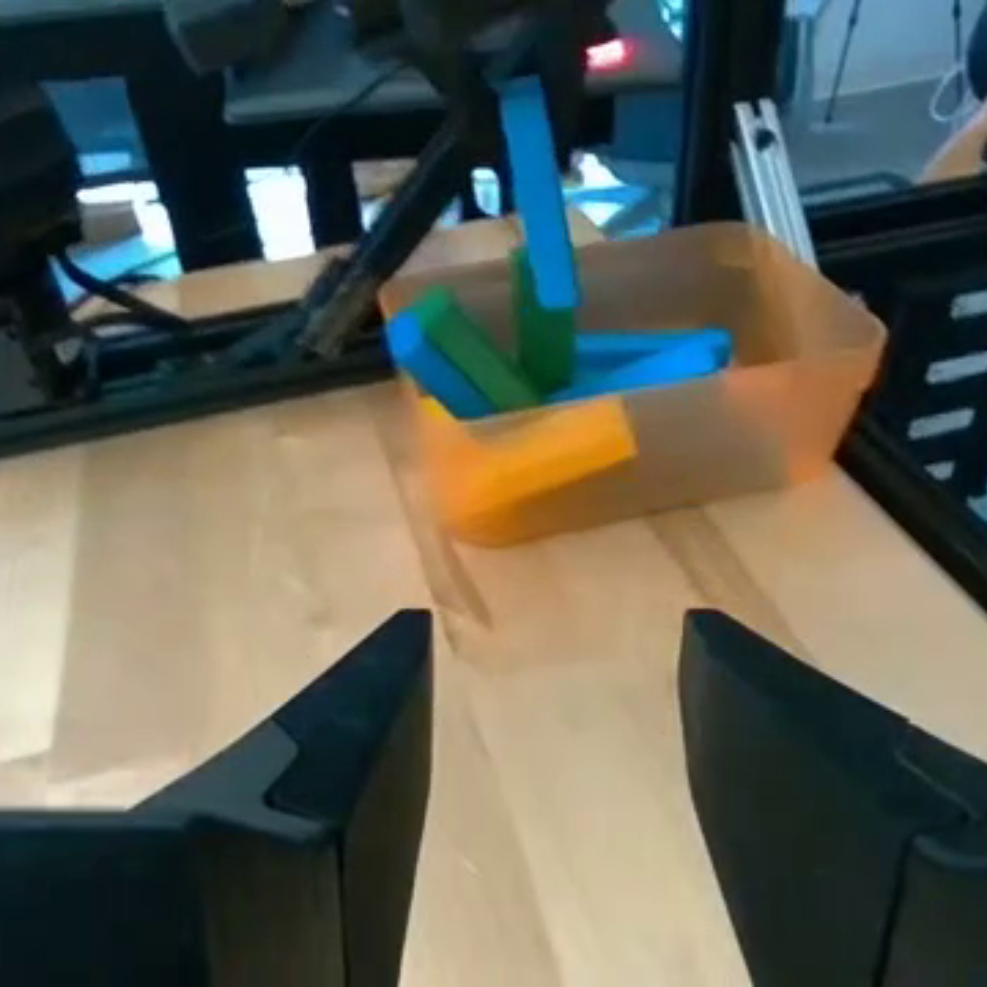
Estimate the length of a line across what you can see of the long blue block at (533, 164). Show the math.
True size ≈ 7.8 cm
Edge pixels: (519, 81), (558, 308)
Size in pixels = √((558 − 519)² + (308 − 81)²) = 230 px
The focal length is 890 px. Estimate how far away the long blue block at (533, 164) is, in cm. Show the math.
Depth = focal length × true size / size in pixels = 890 × 7.8 / 230 = 30.2 cm
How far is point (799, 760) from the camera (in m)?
0.073
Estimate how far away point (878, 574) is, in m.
0.334
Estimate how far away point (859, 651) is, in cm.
30.7
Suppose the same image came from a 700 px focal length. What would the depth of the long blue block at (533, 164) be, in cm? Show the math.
Depth = focal length × true size / size in pixels = 700 × 7.8 / 230 = 23.7 cm
